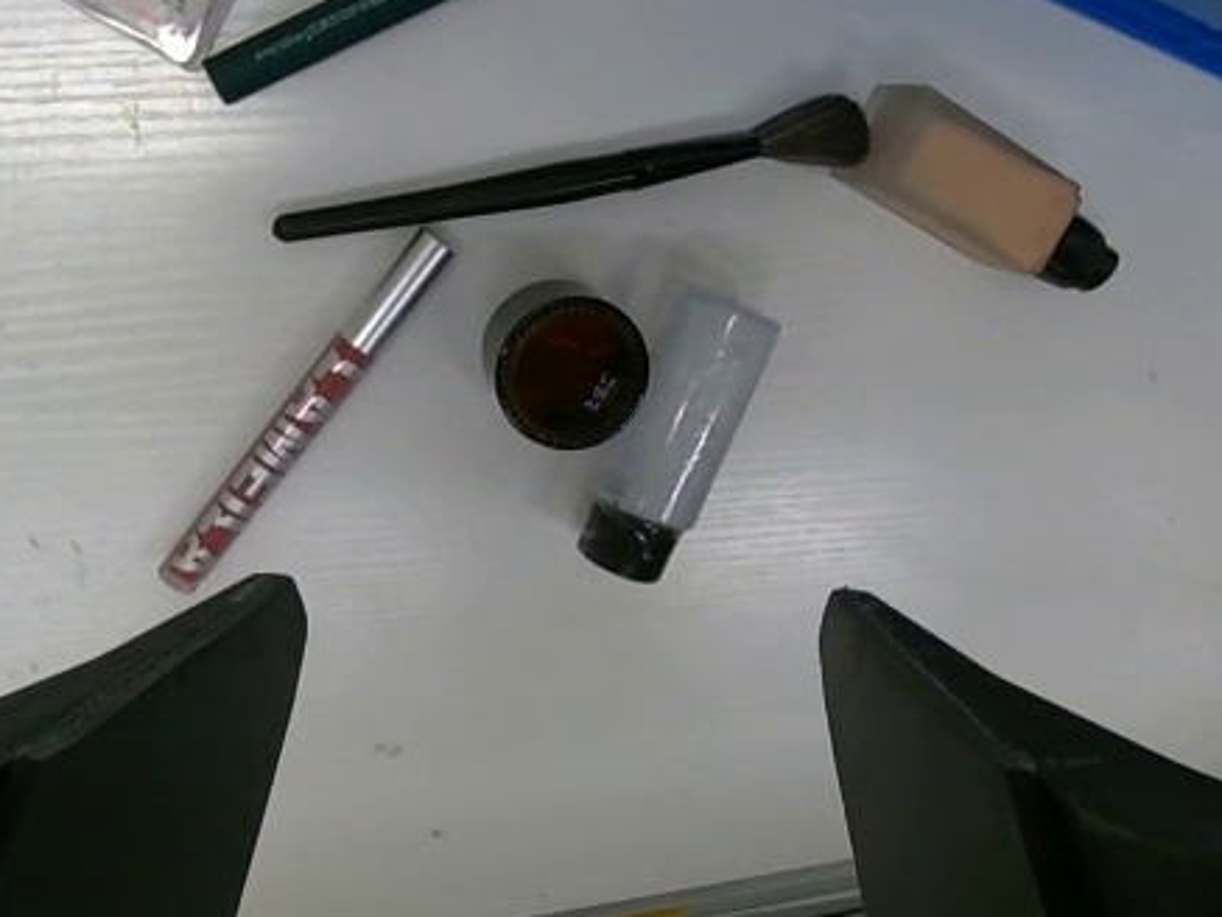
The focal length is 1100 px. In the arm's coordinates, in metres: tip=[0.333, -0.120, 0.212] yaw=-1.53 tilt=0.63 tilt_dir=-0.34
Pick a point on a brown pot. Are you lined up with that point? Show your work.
Brown pot: at (563, 362)
Where the gripper would land if lowered straight down: (411, 345)
Gap right in the picture: about 0.040 m
Gap up in the picture: about -0.002 m
Picture right, in the arm's axes = (cos(yaw), sin(yaw)) = (cos(-1.53), sin(-1.53)) = (0.041, -0.999)
Picture up, in the arm's axes = (-sin(yaw), cos(yaw)) = (0.999, 0.041)
Move = gap right * picture right + gap up * picture up = 0.040 * (0.041, -0.999) + (-0.002) * (0.999, 0.041) = (0.000, -0.040) m
New position = tip + move = (0.333, -0.120) + (0.000, -0.040) = (0.333, -0.160) m
Length of the move = sqrt(0.000^2 + (-0.040)^2) = 0.040 m
Lined up (within 0.02 m)? 0.040 >= 0.02, so no
